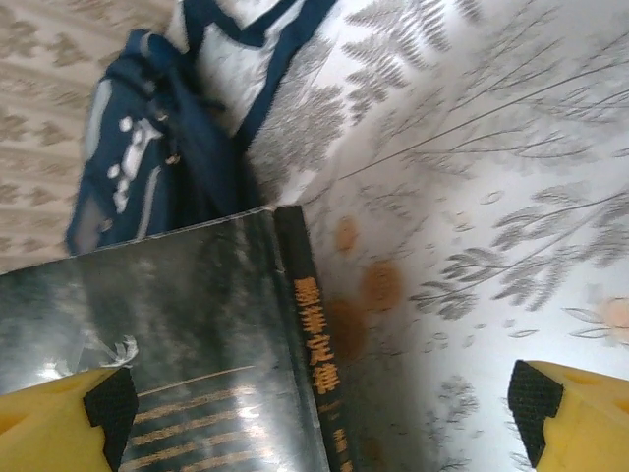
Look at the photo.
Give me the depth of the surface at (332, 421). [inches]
4.9 inches
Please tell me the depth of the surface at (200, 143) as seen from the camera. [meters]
0.301 meters
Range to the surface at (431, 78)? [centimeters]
18.8 centimeters
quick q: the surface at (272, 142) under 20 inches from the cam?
yes
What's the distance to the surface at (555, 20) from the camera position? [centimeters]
14.7 centimeters
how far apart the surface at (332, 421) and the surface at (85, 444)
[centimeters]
7.5 centimeters
